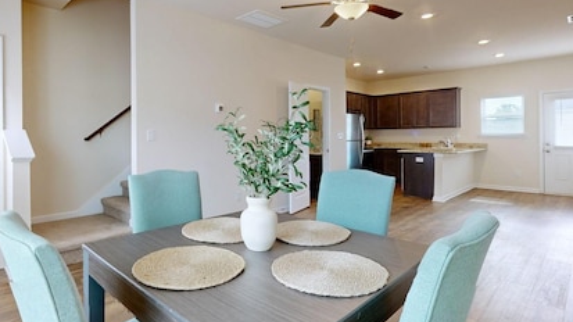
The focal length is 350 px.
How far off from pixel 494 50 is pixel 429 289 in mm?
6460

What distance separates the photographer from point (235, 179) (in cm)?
435

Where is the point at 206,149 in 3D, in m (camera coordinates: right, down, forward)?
(-0.97, -0.15, 4.02)

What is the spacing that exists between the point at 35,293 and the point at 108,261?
53cm

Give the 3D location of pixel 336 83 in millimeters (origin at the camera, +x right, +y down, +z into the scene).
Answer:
(827, -1369, 6209)

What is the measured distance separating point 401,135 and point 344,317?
27.3ft

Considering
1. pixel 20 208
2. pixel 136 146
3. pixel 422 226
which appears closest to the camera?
pixel 20 208

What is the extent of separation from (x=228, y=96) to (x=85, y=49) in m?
1.85

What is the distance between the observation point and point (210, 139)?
13.3 feet

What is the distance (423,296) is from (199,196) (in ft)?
5.09

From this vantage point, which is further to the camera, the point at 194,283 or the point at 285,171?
the point at 285,171

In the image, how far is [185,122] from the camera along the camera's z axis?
3746mm

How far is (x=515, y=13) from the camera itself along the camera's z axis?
4222 mm

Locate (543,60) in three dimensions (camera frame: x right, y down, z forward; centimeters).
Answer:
(462, -188, 693)

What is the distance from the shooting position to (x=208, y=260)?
130 centimetres

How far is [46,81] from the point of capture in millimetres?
3633

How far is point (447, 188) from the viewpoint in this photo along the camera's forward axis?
6600mm

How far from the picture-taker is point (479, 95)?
7676mm

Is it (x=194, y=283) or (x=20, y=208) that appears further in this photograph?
(x=20, y=208)

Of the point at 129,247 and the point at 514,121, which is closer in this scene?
the point at 129,247

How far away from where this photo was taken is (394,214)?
5306mm

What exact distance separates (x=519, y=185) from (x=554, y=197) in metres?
0.65

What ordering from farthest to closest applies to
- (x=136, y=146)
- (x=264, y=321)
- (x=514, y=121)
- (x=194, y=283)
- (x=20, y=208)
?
(x=514, y=121), (x=136, y=146), (x=20, y=208), (x=194, y=283), (x=264, y=321)
